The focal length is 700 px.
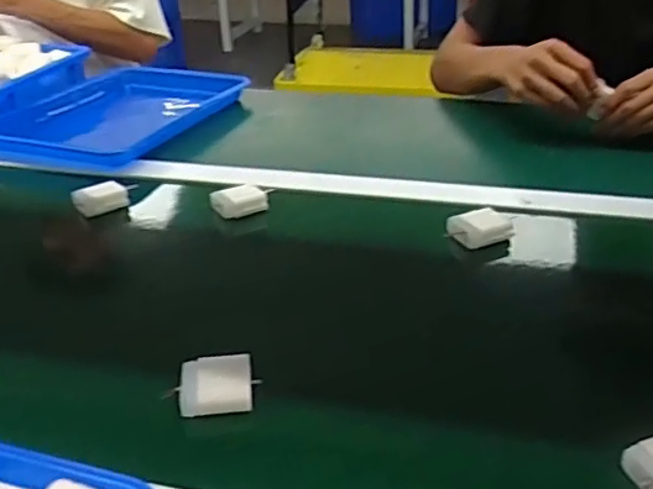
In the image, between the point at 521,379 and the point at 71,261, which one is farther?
the point at 71,261

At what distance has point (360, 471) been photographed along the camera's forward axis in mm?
548

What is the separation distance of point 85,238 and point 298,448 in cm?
97.8

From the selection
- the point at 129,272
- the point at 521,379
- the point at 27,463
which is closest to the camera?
the point at 27,463

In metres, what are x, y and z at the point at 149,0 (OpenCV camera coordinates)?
(-0.311, -0.428, 1.222)

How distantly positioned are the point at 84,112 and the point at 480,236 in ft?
2.223

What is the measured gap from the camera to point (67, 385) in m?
1.432

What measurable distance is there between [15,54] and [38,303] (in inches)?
22.79

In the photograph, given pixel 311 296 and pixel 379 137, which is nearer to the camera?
pixel 311 296

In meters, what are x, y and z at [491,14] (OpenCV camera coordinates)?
(0.248, -0.346, 1.047)

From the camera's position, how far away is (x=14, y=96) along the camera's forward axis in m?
0.928

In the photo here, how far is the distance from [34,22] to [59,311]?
0.570 m

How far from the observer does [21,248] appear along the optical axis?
4.632 ft

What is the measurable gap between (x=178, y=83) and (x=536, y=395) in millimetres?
693

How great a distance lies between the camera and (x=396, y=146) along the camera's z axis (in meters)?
1.019

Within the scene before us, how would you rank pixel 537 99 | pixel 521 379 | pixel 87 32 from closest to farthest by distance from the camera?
pixel 537 99
pixel 521 379
pixel 87 32

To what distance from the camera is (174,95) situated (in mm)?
1055

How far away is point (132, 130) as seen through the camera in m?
1.035

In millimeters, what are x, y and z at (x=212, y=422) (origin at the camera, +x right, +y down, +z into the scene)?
(-79, 124, 484)

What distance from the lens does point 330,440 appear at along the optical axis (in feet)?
1.847

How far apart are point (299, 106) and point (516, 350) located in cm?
47.0

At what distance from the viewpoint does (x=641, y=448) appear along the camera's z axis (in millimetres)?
409

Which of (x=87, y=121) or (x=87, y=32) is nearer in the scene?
(x=87, y=121)
